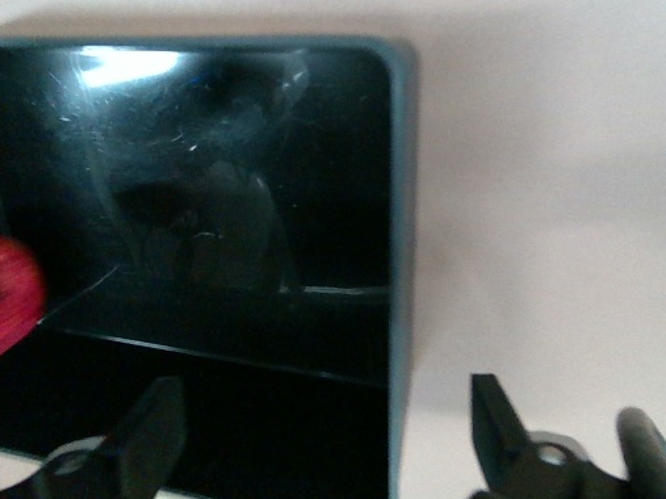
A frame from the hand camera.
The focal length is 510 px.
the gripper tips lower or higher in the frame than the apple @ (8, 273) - lower
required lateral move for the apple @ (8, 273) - left
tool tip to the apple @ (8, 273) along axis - 15.6 centimetres
